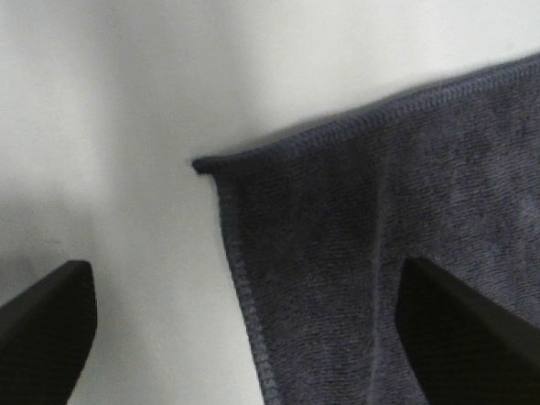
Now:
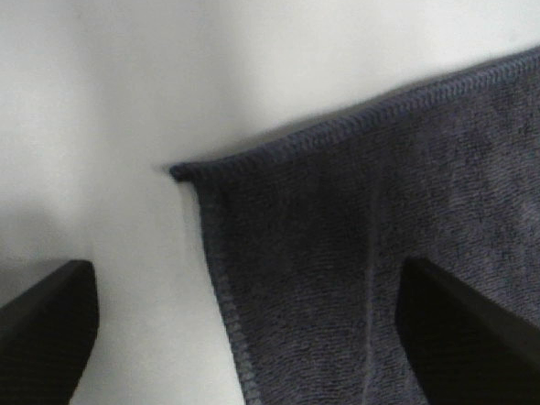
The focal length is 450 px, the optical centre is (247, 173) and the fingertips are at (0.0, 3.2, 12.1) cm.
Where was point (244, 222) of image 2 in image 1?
[260, 212]
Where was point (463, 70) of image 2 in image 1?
[462, 75]
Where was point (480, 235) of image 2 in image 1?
[481, 230]
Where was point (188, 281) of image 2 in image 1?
[207, 266]
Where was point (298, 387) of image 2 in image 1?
[310, 369]
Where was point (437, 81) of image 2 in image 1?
[437, 85]
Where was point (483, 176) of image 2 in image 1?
[483, 174]
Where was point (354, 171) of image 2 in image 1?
[361, 167]
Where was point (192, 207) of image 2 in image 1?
[212, 197]
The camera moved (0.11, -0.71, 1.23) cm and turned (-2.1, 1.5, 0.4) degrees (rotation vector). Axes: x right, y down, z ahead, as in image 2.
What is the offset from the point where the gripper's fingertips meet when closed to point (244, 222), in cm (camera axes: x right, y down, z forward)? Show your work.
Same point in image 1: (260, 212)
Lens distortion: small
Without the rotation = (260, 212) rotated by (2.1, -1.5, -0.4) degrees = (248, 195)
Parallax in y = 195 − 222 = -27 px
Pixels from centre = 195 − 173 = 22 px
Depth = (focal length × move down − pixels from centre × move ahead) ÷ parallax = (450 × (-0.71) − 22 × 1.23) ÷ (-27) = (-319.5 − 27.06) ÷ (-27) = -346.56 ÷ (-27) = 12.8 cm
Right of the camera = (x − centre x) × depth ÷ focal length = (244 − 247) × 12.8 ÷ 450 = -0.1 cm
Down from the camera = (y − centre y) × depth ÷ focal length = (222 − 173) × 12.8 ÷ 450 = 1.4 cm
From the fingertips = (right, down, depth) − fingertips = (-0.1, 1.4, 12.8) − (0.0, 3.2, 12.1) = (-0.1, -1.8, 0.7) cm
Is that point where the fingertips would close? maybe
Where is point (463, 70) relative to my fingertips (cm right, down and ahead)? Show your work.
Same point in image 1: (462, 75)
Lens distortion: small
Without the rotation = (462, 75) rotated by (2.1, -1.5, -0.4) degrees = (449, 57)
Parallax in x = 449 − 463 = -14 px
Pixels from centre = 449 − 247 = 202 px
Depth = (focal length × move right − pixels from centre × move ahead) ÷ parallax = (450 × 0.11 − 202 × 1.23) ÷ (-14) = (49.5 − 248.46) ÷ (-14) = -198.96 ÷ (-14) = 14.2 cm
Right of the camera = (x − centre x) × depth ÷ focal length = (463 − 247) × 14.2 ÷ 450 = 6.8 cm
Down from the camera = (y − centre y) × depth ÷ focal length = (70 − 173) × 14.2 ÷ 450 = -3.3 cm
From the fingertips = (right, down, depth) − fingertips = (6.8, -3.3, 14.2) − (0.0, 3.2, 12.1) = (6.8, -6.5, 2.1) cm
Is that point where the fingertips would close? no
